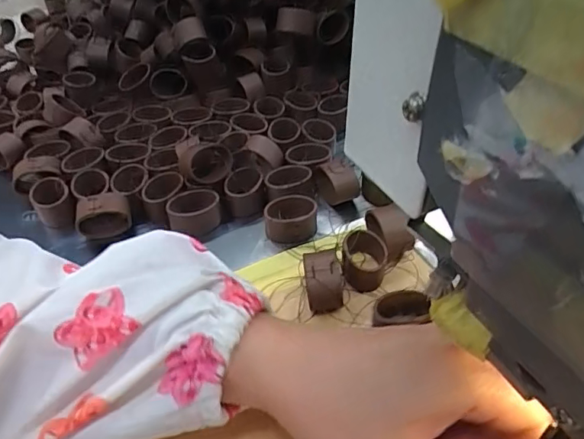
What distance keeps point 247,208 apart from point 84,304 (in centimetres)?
15.6

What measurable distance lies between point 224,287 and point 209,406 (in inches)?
1.74

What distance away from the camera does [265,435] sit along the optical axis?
0.220 meters

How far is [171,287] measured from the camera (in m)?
0.193

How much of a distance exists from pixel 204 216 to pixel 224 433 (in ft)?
0.441

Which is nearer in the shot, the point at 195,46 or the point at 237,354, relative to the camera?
the point at 237,354

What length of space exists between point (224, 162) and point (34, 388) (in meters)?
0.182

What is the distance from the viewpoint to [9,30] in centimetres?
55.9

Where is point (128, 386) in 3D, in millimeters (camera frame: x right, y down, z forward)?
(-59, 61, 181)

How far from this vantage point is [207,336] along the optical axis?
0.592 feet

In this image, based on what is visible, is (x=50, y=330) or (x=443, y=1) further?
(x=50, y=330)

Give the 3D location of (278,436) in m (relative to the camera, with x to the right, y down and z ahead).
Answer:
(-0.006, 0.095, 0.219)

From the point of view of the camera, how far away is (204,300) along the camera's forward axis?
191 millimetres

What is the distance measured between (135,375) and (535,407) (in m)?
0.148

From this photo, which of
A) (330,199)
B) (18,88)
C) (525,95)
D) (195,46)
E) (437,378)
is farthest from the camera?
(18,88)

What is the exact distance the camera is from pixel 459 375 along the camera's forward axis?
0.180m

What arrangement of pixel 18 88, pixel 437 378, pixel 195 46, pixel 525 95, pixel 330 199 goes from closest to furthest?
pixel 525 95 < pixel 437 378 < pixel 330 199 < pixel 195 46 < pixel 18 88

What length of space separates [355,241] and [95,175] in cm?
18.0

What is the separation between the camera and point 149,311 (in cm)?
18.7

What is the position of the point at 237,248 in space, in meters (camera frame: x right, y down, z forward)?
(-0.034, 0.018, 0.309)

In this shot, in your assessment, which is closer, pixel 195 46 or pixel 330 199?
pixel 330 199

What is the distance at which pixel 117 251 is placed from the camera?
205 millimetres

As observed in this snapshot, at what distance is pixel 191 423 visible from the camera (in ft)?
0.623
